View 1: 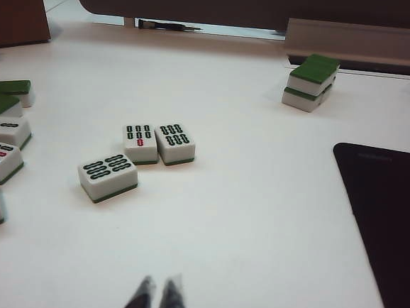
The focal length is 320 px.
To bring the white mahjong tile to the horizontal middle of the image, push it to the right.
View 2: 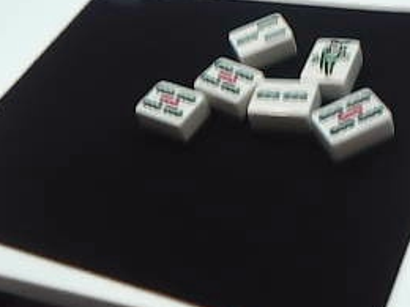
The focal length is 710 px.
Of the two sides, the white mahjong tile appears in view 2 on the right.
